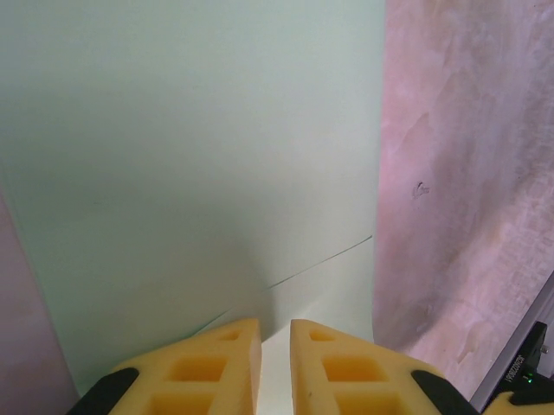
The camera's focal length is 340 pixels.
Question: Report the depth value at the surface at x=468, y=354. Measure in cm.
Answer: 24.5

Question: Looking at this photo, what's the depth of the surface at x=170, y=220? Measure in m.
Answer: 0.071

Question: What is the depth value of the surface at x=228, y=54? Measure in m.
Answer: 0.071

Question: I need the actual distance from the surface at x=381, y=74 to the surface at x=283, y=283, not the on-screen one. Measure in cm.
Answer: 7.1

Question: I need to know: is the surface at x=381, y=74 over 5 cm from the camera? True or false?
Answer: true

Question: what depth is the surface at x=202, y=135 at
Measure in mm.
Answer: 71

